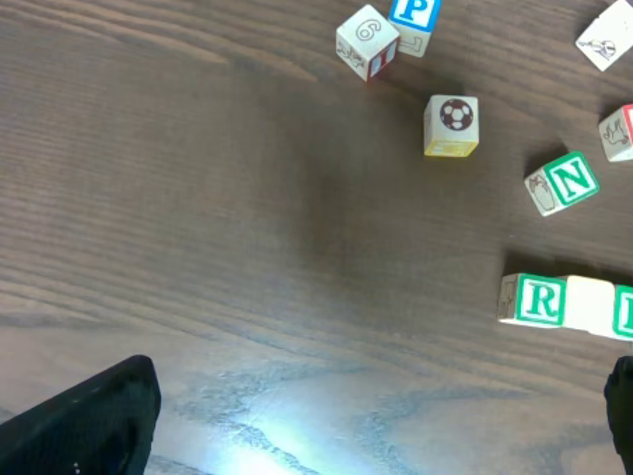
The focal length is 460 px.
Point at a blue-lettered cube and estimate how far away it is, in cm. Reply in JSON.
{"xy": [418, 3], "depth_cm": 29.6}
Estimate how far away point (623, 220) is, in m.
0.313
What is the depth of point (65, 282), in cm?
27.4
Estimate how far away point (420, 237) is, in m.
0.298
